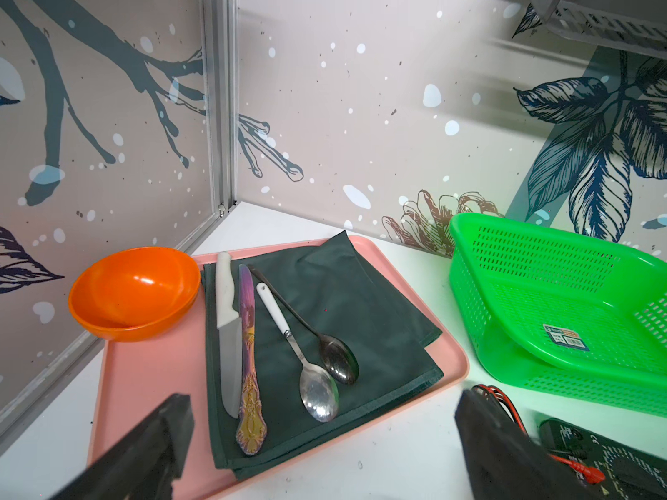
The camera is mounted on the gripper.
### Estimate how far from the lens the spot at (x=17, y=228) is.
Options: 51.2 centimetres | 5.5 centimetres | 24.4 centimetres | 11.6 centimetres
24.4 centimetres

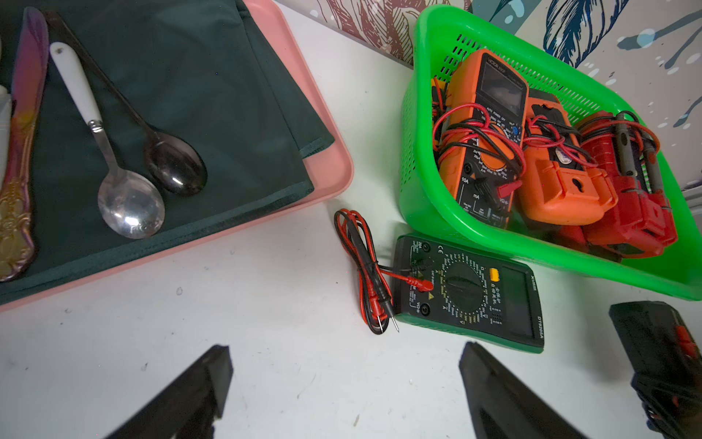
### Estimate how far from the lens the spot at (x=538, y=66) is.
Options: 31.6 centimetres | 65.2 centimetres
31.6 centimetres

